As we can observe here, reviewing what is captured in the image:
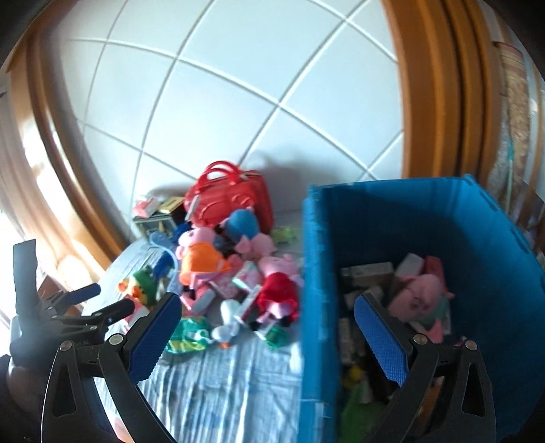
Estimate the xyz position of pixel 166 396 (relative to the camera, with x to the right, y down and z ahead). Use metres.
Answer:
(-0.251, 0.404, 0.341)

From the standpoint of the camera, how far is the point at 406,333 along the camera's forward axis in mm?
65

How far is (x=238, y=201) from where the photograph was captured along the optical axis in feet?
1.93

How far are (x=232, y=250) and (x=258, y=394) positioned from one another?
0.37 m

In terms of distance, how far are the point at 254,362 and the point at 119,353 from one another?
1.448 feet

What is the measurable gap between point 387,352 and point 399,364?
0.034 feet

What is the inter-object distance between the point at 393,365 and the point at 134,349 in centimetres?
10.1

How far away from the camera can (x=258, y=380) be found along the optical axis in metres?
0.37

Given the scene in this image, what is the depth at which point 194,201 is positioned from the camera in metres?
0.56

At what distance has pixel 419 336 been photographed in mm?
62

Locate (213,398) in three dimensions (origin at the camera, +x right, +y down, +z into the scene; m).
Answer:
(-0.126, 0.378, 0.344)

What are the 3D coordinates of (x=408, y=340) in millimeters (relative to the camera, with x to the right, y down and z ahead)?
(56, 44, 61)

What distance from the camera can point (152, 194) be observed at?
718 millimetres

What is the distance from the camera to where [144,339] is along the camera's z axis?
0.06 m

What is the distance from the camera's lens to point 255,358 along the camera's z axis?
41.8cm

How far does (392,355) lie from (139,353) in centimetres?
10.0

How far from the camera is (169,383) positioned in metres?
0.37
